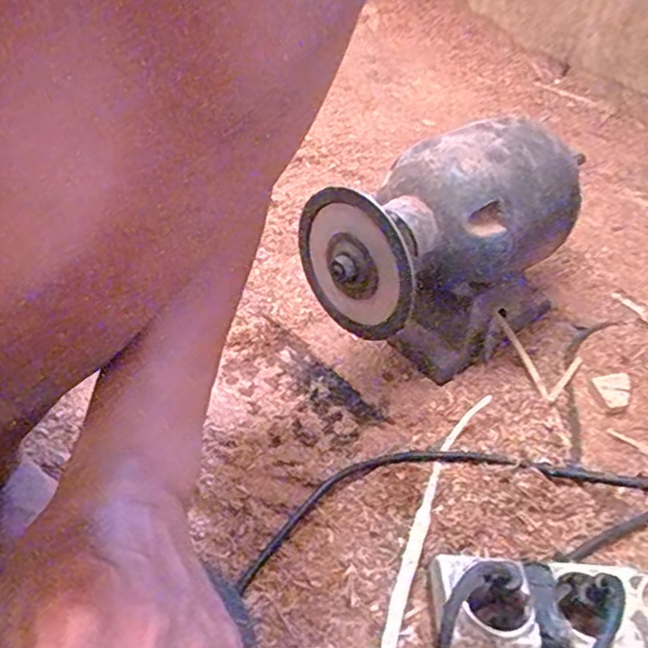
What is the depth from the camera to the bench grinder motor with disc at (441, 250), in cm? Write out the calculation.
Edge pixels: (298, 224), (575, 224)
Physical size parallel to the image plane ≈ 24.2 cm
Size in the image = 575 - 298 = 277 px
Focal length ≈ 660 px
Distance from the camera = focal length × physical size / size in the image = 660 × 24.2 / 277 = 57.7 cm
